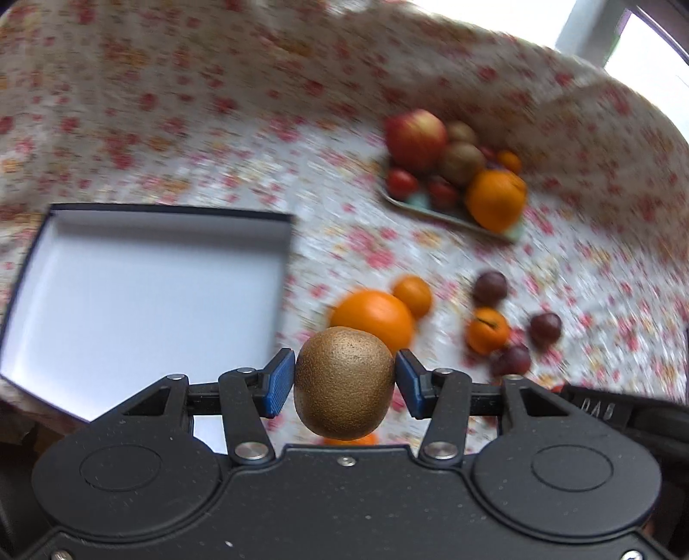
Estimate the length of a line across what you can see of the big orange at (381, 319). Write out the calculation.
Real size ≈ 5.7 cm
Edges: (341, 301), (413, 334)
Size in pixels = sqrt((413 - 341)^2 + (334 - 301)^2) = 79 px
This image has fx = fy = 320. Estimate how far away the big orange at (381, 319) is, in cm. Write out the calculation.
Depth = focal length * real size / size in pixels = 320 * 5.7 / 79 = 23.1 cm
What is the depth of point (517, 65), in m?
0.29
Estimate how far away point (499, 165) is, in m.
0.36
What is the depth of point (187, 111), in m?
0.34
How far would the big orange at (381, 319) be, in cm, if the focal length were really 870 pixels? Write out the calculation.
Depth = focal length * real size / size in pixels = 870 * 5.7 / 79 = 62.8 cm
